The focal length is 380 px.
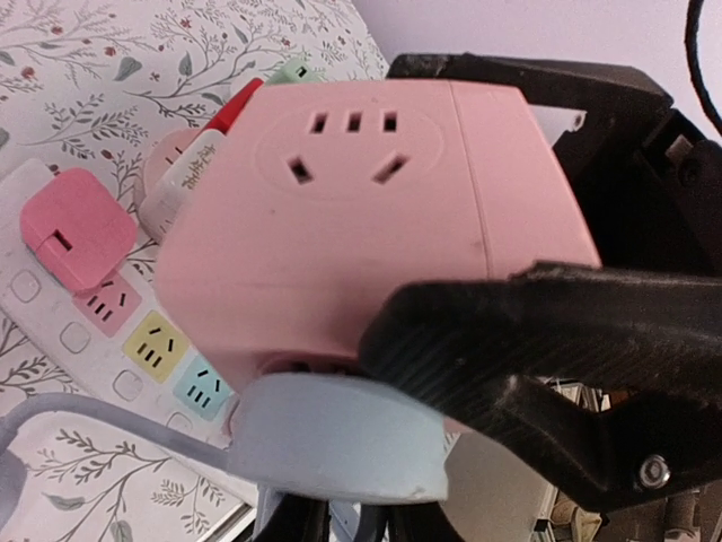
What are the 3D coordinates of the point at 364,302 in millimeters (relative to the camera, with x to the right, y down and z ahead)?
(1, 4, 43)

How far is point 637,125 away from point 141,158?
30.5 cm

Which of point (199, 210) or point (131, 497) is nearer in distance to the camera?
point (199, 210)

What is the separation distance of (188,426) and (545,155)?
0.786ft

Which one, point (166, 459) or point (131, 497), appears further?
point (166, 459)

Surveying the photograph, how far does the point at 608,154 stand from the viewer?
0.089 meters

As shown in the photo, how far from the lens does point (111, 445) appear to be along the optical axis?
0.194 meters

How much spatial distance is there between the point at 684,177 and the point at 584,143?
0.030 meters

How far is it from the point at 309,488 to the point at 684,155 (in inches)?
4.87

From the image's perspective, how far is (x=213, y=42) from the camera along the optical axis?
0.335 meters

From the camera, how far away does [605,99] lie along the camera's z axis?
0.077 metres

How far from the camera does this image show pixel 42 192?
163 mm

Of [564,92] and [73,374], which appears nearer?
[564,92]

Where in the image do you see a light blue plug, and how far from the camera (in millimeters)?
(339, 440), 46 millimeters

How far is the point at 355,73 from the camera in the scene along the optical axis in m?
0.510

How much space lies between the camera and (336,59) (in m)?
0.485

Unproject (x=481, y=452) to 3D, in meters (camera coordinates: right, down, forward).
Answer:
(0.179, 0.270, 0.494)

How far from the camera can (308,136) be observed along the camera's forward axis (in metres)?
0.062

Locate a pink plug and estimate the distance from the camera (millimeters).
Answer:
(73, 225), 175 millimeters
